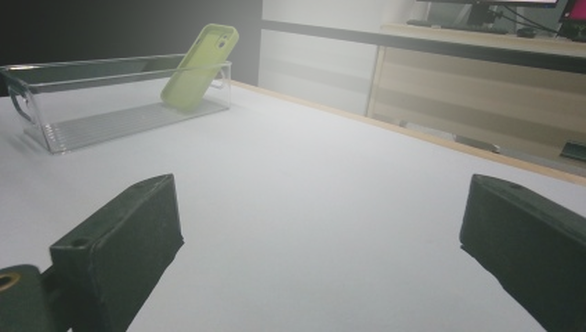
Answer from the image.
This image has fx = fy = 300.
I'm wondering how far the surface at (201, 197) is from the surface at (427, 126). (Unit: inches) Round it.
55 inches
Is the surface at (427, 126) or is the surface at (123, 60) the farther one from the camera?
The surface at (427, 126)
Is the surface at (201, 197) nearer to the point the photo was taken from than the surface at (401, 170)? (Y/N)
Y
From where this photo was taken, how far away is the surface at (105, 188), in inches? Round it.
11 inches
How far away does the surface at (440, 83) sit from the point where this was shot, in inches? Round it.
53 inches
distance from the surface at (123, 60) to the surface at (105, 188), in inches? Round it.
9 inches
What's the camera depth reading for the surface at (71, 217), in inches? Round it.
9 inches
